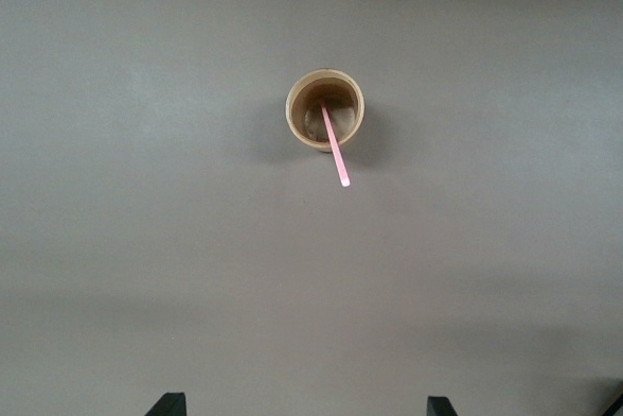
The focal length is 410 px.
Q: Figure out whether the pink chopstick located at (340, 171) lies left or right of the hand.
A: Right.
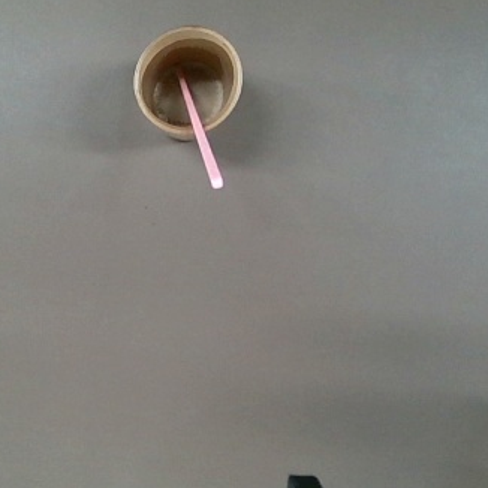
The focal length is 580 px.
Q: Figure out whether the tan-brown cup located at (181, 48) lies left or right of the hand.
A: Right.
